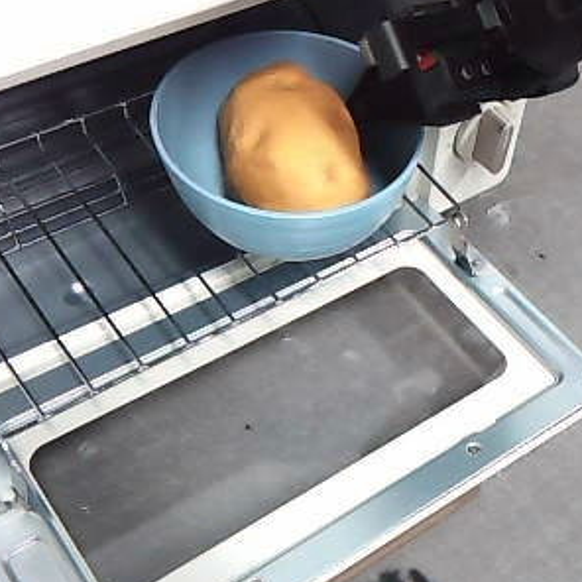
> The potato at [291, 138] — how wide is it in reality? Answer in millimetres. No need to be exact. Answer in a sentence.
Measured across, the potato at [291, 138] comes to 61 millimetres.
